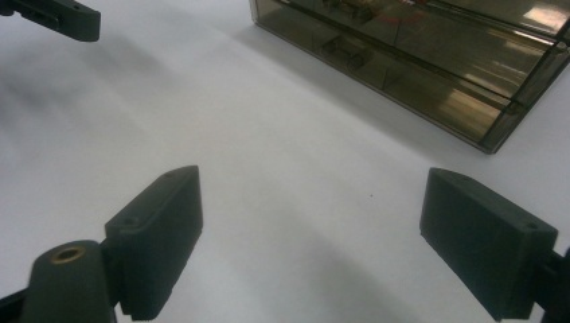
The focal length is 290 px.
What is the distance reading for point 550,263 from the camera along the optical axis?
0.063m

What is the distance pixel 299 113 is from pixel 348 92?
0.043 m

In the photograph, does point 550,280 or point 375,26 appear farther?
point 375,26

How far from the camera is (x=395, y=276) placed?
141 millimetres

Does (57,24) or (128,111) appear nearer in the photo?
(57,24)

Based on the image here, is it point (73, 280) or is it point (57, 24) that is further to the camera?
point (57, 24)

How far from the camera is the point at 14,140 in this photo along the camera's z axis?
0.220m

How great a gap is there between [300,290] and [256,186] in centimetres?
6.5

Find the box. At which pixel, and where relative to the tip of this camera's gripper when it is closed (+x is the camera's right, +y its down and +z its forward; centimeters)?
[429,61], offset (7.8, -6.6, 6.2)

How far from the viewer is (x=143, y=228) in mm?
64

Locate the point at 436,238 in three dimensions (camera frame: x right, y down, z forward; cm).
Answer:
(4.7, 2.4, 9.0)

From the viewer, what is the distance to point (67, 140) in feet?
0.708

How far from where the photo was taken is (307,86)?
0.745 ft

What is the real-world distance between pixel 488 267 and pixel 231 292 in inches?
4.40

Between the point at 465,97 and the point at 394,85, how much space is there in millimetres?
47

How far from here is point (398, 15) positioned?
173mm

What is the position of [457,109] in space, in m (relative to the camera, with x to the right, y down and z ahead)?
(0.106, -0.032, 0.178)

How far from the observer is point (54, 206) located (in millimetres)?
183
